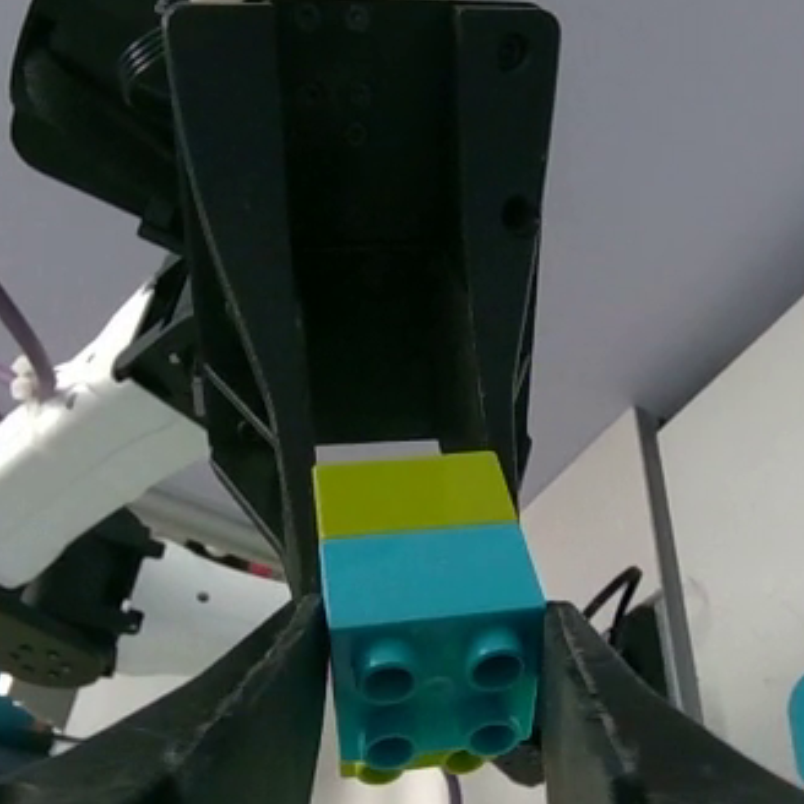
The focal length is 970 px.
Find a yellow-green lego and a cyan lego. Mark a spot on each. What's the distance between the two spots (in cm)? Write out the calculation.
Yellow-green lego: pixel (413, 496), depth ≈ 15.5 cm
Cyan lego: pixel (430, 623), depth ≈ 13.6 cm
Gap in the image plane ≈ 1.8 cm
Depth gap = 15.5 − 13.6 = 1.9 cm
Straight-line distance = √(gap in the image plane² + depth gap²) = √(1.8² + 1.9²) = 2.6 cm
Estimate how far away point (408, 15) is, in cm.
19.7
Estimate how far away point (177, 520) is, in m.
0.871
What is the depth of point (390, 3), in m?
0.195
